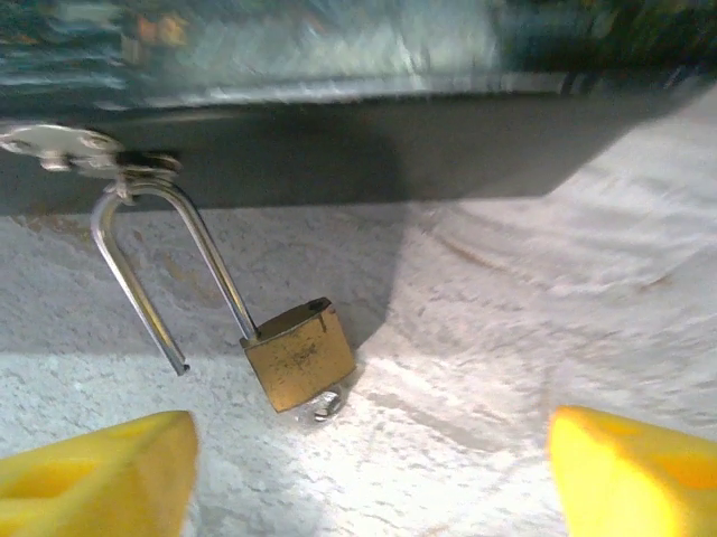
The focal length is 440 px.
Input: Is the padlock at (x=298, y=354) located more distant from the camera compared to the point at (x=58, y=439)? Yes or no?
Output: no
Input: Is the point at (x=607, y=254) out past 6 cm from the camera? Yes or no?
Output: yes
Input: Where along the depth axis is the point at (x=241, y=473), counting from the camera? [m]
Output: about 0.152 m
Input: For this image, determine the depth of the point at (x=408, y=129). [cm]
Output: about 8.1 cm
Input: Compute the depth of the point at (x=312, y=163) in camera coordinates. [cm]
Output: about 10.4 cm
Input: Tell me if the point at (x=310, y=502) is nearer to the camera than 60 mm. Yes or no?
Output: no
